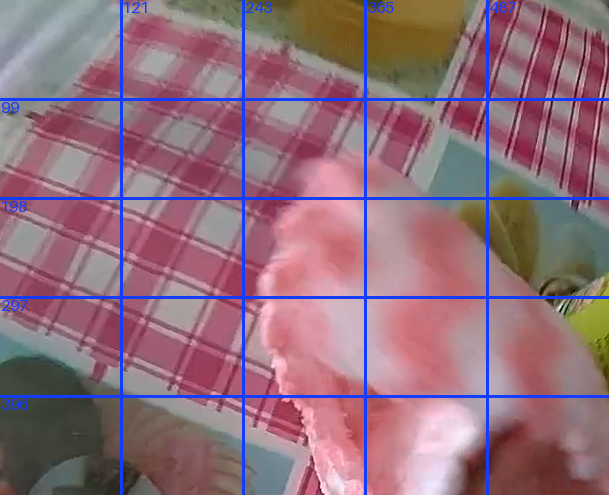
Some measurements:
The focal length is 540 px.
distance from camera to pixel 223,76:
0.18 m
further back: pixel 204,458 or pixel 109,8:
pixel 109,8
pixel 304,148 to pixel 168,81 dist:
0.05 m
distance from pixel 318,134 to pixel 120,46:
0.08 m
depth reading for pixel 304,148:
0.17 m
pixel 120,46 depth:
0.18 m
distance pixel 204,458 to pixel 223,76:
0.12 m
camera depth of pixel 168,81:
0.18 m
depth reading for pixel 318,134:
0.18 m
